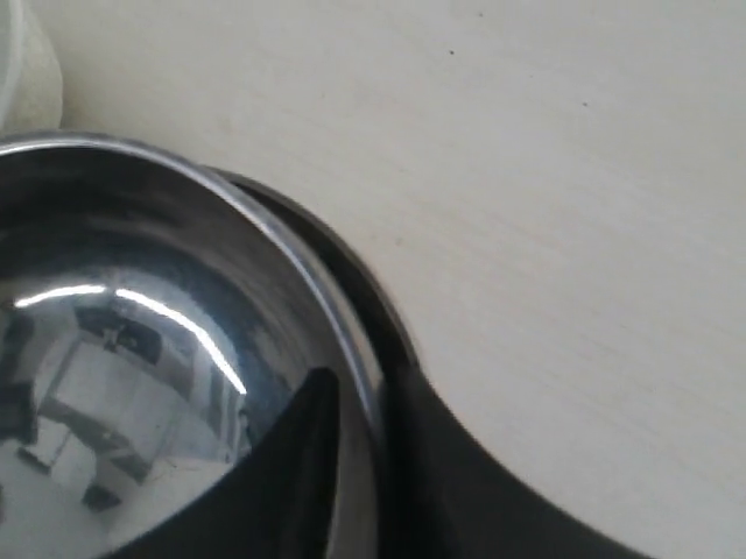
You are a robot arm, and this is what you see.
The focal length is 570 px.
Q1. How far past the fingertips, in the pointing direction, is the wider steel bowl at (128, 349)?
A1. ~2.7 centimetres

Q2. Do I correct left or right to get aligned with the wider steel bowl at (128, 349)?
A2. Left

